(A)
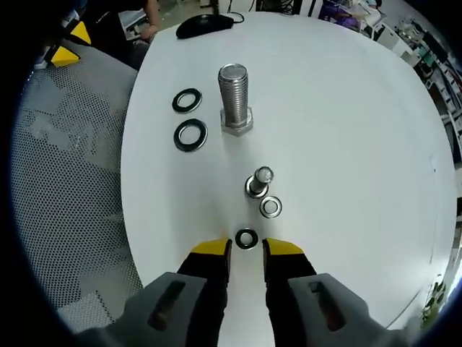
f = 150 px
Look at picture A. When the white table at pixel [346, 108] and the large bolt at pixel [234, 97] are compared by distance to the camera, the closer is the large bolt.
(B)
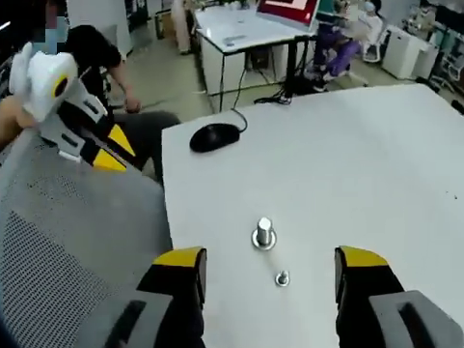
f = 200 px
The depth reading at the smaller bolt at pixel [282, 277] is 25 cm.
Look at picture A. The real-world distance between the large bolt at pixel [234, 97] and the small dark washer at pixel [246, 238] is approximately 11 cm.
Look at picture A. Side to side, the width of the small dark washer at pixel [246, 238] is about 2 cm.
